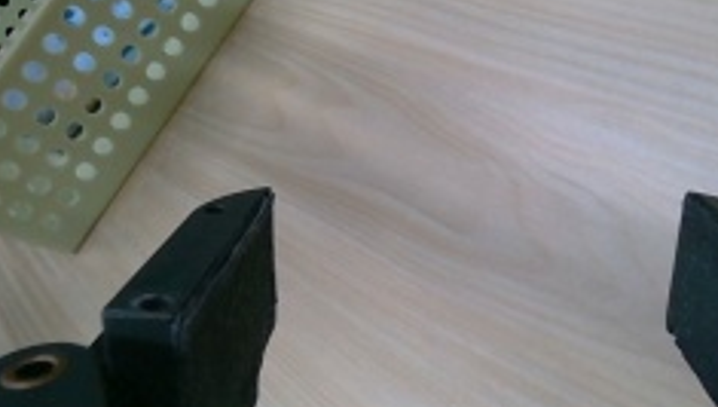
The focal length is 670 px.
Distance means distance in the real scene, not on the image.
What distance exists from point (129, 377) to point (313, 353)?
0.593 ft

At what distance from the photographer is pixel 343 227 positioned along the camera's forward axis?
25.5 cm

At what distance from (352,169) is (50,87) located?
0.483 ft

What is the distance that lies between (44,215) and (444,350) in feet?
0.718

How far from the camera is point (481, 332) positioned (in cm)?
20.5

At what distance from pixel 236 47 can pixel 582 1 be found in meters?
0.183

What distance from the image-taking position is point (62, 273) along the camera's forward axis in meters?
0.355

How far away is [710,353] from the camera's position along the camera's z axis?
8.2cm

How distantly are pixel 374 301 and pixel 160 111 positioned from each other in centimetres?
17.6

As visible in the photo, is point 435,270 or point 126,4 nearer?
point 435,270

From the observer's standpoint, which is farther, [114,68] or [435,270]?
[114,68]

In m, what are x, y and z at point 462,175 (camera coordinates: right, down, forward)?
(0.037, -0.010, 0.232)

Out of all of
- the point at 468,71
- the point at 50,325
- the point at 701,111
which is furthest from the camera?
the point at 50,325

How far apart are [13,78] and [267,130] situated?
109 mm

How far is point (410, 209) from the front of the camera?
0.786ft

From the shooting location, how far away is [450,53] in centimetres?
25.8

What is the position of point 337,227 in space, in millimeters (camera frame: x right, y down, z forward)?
(-7, 9, 257)

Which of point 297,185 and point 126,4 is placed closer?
point 297,185

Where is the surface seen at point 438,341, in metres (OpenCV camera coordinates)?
(0.026, 0.044, 0.213)

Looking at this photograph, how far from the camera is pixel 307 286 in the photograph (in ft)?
0.834

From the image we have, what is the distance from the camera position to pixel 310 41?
12.33 inches

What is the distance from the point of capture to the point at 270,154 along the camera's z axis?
29.7 cm

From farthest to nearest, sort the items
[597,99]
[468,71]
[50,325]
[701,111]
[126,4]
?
1. [50,325]
2. [126,4]
3. [468,71]
4. [597,99]
5. [701,111]
